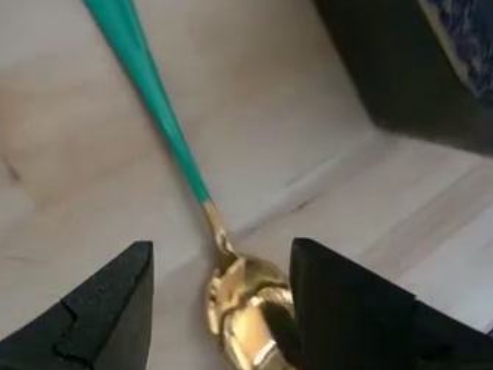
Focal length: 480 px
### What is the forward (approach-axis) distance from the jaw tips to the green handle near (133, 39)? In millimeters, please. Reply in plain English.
In the gripper's forward direction, the gap from the tips to the green handle near (133, 39) measures 74 millimeters.

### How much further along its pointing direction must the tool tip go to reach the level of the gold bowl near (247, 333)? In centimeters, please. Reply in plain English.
The axial distance from the jaws to the gold bowl near (247, 333) is 5 centimeters.

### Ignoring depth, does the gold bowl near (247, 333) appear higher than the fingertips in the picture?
No.

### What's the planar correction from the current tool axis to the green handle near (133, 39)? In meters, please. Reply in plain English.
The sideways and vertical offset from the gripper's axis to the green handle near (133, 39) is 0.03 meters left and 0.04 meters up.

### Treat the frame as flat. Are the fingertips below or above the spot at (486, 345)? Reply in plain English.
The fingertips appear above the spot at (486, 345) in the frame.

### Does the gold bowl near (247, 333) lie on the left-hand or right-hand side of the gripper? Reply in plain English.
With the gripper as reference, the gold bowl near (247, 333) sits to the right.

